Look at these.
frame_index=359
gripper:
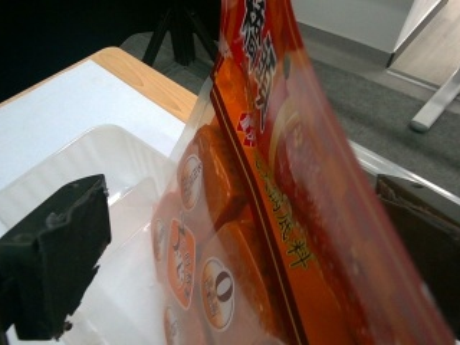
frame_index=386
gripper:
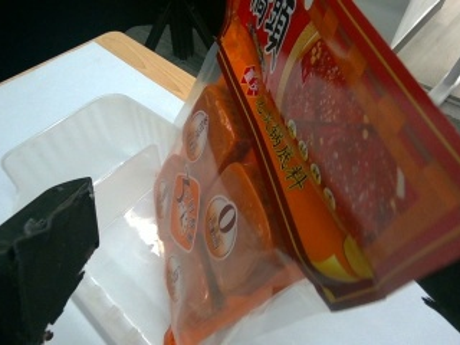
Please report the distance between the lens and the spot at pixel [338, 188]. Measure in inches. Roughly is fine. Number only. 5
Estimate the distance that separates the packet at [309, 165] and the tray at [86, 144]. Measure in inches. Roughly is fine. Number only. 10
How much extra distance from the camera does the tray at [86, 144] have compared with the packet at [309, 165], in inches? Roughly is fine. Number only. 7
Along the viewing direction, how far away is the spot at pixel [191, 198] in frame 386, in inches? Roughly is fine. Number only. 8
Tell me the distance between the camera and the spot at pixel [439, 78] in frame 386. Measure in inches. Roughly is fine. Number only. 59
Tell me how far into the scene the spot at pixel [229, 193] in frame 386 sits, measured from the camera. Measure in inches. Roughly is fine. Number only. 7
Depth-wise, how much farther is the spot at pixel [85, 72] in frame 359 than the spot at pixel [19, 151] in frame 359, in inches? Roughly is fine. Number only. 4
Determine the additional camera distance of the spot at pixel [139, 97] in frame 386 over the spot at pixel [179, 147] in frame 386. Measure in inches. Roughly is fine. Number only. 8
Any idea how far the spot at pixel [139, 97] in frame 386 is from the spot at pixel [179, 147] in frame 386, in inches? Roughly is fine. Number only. 9
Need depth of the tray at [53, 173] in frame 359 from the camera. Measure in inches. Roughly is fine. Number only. 11
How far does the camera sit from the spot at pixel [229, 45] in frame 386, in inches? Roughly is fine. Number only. 8
